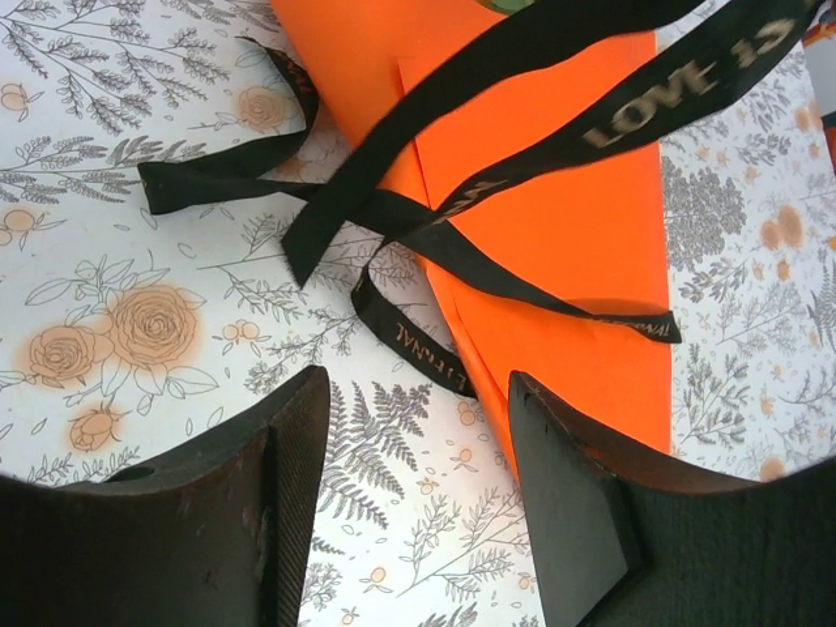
[request] By how much should the gripper move forward to bring its tips level with the orange paper near x=562, y=235 in centimetres?
[reply] Roughly 18.3 cm
[request] Could you work out how far sideways the hand needs to shift to line up with the orange paper near x=562, y=235 in centimetres?
[reply] Right: 9.7 cm
[request] Give the horizontal offset in the image from the fingertips to the black ribbon near x=392, y=214. I need it in centimetres.
[reply] Left: 1.4 cm
